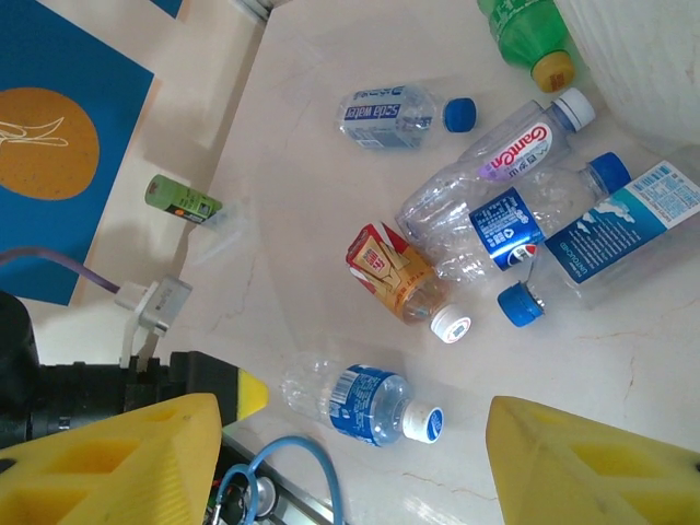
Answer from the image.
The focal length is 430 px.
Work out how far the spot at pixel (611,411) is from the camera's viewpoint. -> Estimated at 29.6 centimeters.
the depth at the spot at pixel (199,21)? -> Looks like 77.7 centimeters.
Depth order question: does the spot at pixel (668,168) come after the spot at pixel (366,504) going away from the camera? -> no
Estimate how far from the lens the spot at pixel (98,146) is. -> Roughly 68.2 centimeters from the viewpoint.
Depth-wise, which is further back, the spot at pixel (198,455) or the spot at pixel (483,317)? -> It's the spot at pixel (483,317).
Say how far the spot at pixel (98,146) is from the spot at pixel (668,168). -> roughly 74.0 centimeters
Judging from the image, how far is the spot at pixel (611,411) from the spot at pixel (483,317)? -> Straight line: 11.6 centimeters.
